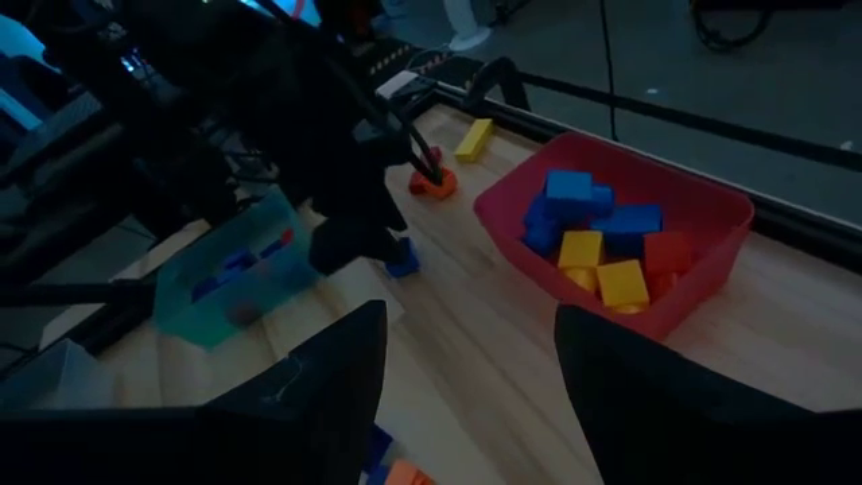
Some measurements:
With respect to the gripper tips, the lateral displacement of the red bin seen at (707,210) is 7.5 inches to the right.
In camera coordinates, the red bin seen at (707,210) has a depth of 12.7 inches.
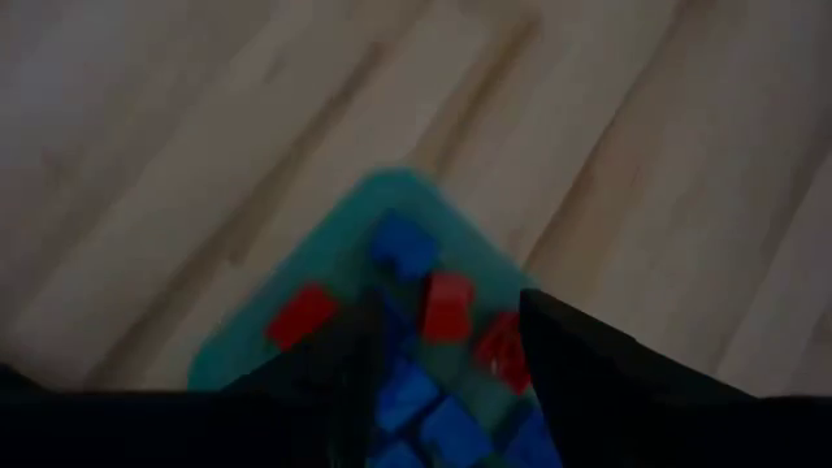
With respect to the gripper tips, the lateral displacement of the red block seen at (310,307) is 2.4 inches to the left.
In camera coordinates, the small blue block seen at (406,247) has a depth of 8.1 inches.
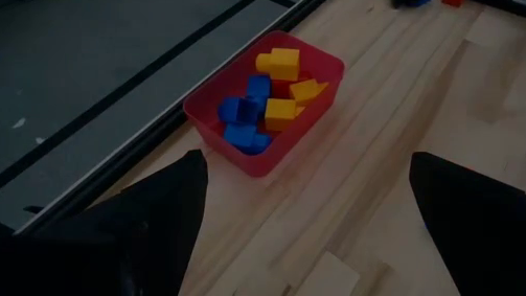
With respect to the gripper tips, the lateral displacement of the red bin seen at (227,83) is 3.4 inches to the left.
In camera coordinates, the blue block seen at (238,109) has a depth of 16.6 inches.
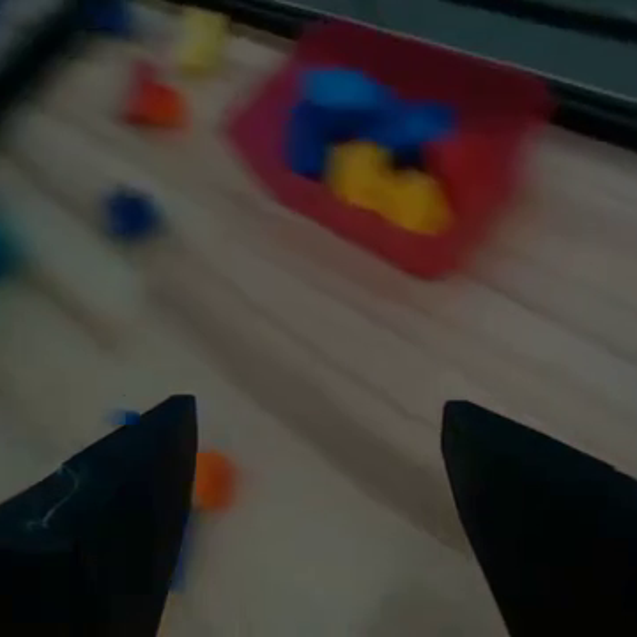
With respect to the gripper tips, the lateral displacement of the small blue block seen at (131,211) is 4.8 inches to the left.
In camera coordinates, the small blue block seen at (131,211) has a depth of 17.9 inches.
